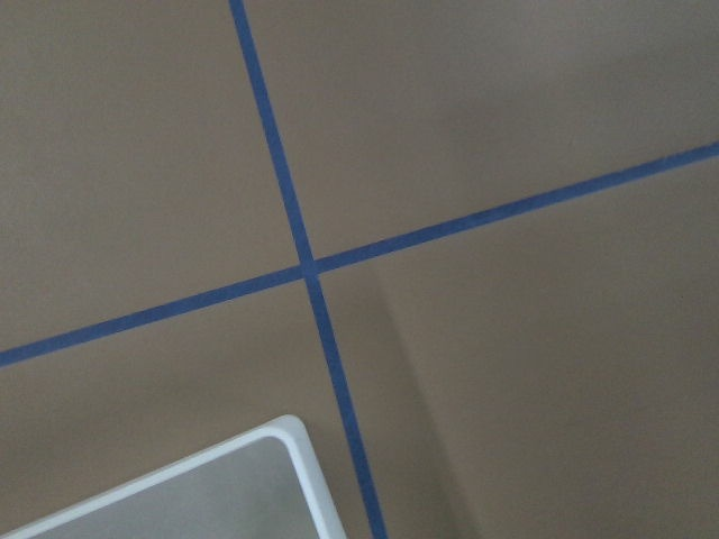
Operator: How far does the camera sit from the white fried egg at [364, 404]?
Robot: No white fried egg in view, so I can't say.
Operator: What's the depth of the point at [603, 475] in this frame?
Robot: about 35 centimeters
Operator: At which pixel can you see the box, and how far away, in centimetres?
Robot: [294, 444], 34 centimeters
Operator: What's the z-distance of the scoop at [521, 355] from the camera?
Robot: No scoop in view, so I can't say.
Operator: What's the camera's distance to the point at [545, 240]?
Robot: about 37 centimeters
